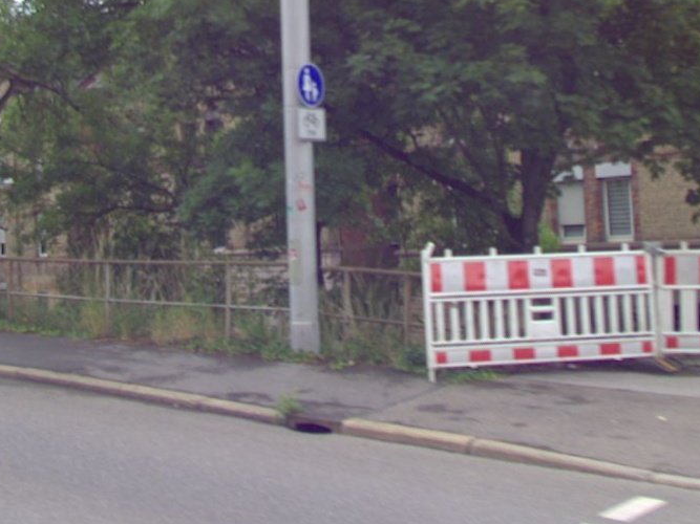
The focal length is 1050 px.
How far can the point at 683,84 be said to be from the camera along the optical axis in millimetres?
12477

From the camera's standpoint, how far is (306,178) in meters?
11.7

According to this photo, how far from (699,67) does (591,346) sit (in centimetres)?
535

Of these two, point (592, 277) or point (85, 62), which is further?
point (85, 62)

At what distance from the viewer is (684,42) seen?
1400cm

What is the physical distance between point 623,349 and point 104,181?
9.74m

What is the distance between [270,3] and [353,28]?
1084 mm

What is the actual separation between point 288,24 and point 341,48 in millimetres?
802

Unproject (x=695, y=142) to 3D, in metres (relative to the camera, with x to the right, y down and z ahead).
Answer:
(3.86, -1.33, 12.15)

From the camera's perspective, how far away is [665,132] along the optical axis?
40.0 ft

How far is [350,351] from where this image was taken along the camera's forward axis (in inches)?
428

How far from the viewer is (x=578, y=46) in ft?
39.0

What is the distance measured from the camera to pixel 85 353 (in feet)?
35.3

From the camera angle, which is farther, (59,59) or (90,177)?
(90,177)

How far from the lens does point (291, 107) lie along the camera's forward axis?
10081 mm

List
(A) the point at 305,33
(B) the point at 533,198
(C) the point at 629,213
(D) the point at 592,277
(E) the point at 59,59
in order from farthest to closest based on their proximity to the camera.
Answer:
(C) the point at 629,213, (E) the point at 59,59, (B) the point at 533,198, (A) the point at 305,33, (D) the point at 592,277

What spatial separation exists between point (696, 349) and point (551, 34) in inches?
148

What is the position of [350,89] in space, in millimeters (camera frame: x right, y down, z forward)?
(-9, -1898, 11782)

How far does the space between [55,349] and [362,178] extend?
12.6 ft

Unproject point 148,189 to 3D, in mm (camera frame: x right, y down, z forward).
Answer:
(-3358, -1183, 17111)

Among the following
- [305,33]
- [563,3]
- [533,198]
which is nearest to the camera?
[563,3]

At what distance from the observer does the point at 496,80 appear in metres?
11.0

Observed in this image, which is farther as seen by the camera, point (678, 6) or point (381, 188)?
point (381, 188)
